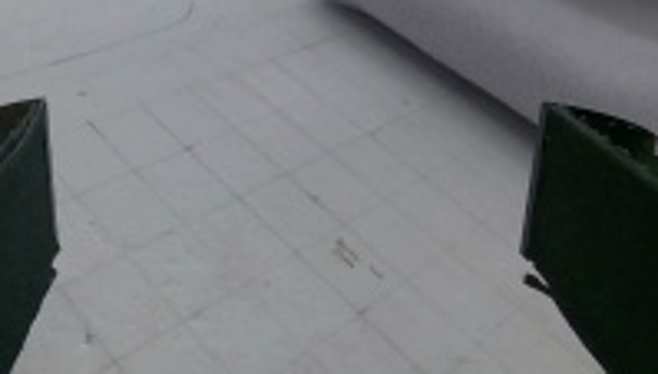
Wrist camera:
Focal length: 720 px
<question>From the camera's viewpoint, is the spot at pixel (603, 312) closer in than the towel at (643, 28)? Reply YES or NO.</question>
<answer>YES</answer>
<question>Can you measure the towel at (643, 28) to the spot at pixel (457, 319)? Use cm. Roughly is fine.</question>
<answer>Around 14 cm.</answer>
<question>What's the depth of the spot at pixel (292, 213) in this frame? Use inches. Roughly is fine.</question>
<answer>The spot at pixel (292, 213) sits about 8 in away.</answer>
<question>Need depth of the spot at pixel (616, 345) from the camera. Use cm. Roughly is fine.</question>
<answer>Estimated at 9 cm.</answer>
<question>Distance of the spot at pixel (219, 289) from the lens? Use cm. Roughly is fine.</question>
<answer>Estimated at 18 cm.</answer>
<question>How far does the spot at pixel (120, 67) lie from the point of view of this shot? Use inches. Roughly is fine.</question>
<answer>Roughly 9 in.</answer>
